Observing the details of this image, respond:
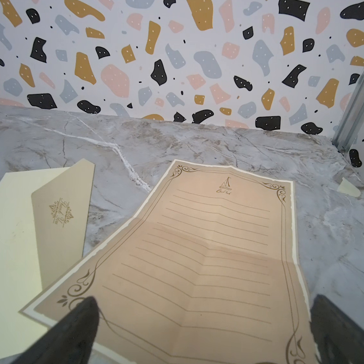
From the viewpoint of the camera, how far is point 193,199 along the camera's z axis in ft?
0.934

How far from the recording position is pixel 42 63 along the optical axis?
0.469 metres

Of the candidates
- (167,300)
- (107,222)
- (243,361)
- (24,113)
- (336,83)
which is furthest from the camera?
(24,113)

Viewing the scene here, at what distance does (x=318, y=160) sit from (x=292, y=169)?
0.224 ft

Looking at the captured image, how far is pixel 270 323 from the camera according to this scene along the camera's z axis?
173mm

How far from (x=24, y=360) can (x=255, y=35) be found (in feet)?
1.538

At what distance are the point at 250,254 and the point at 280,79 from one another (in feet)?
1.146

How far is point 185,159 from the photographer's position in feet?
1.171

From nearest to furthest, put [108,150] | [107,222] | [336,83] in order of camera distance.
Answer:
1. [107,222]
2. [108,150]
3. [336,83]

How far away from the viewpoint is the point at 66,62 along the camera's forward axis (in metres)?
0.461

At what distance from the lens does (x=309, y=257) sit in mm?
219

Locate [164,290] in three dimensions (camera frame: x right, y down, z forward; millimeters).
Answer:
(-14, 91, 197)

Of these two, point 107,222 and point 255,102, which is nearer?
point 107,222

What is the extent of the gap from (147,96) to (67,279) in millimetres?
371

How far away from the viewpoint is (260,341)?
0.164 meters

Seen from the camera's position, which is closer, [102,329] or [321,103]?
[102,329]

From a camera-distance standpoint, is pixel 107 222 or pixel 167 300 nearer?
pixel 167 300

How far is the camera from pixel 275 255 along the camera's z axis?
0.221 meters

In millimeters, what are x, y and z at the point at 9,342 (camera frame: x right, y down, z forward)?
(-124, 109, 171)

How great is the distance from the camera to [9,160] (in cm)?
34.5

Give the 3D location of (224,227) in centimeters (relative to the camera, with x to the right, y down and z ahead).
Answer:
(5.0, 5.0, 24.9)

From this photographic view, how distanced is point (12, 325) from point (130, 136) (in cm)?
29.0

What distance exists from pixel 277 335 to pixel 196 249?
0.326 ft
